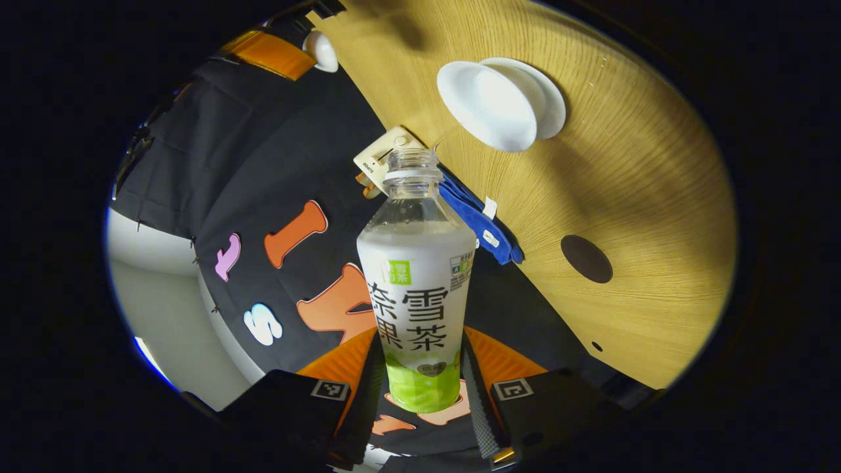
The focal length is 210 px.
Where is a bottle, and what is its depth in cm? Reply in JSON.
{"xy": [416, 242], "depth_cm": 8.1}
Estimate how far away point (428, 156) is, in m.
0.094
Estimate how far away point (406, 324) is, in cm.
9.2
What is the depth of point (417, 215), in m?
0.090
